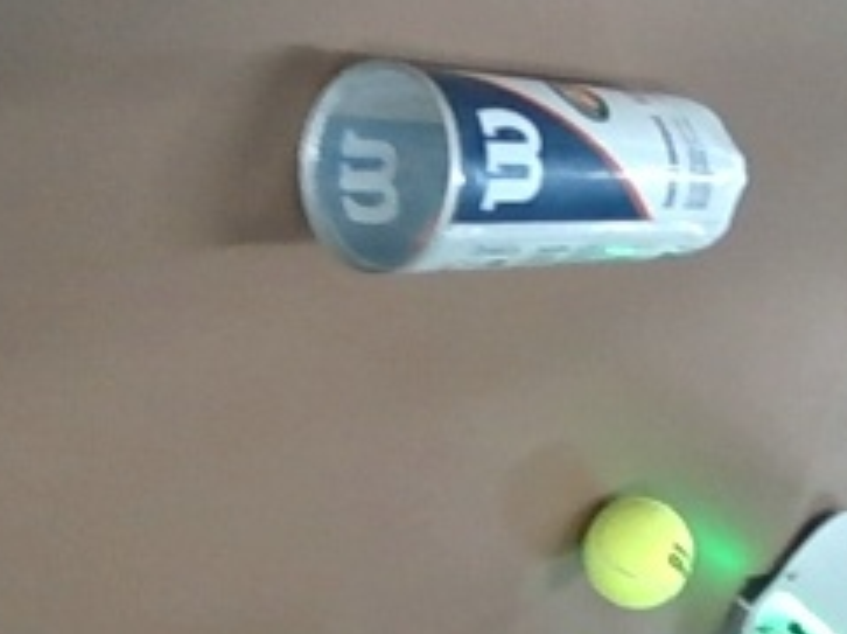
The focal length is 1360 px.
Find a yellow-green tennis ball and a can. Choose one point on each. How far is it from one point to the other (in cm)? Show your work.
Yellow-green tennis ball: pixel (635, 537), depth ~ 80.7 cm
Can: pixel (432, 169), depth ~ 48.4 cm
Difference across the image ~ 20.9 cm
Depth difference = 80.7 - 48.4 = 32.3 cm
Distance = sqrt(difference across the image**2 + depth difference**2) = sqrt(20.9**2 + 32.3**2) = 38.5 cm
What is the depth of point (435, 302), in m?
0.608
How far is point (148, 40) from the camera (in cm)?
42.9
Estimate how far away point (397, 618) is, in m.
0.722
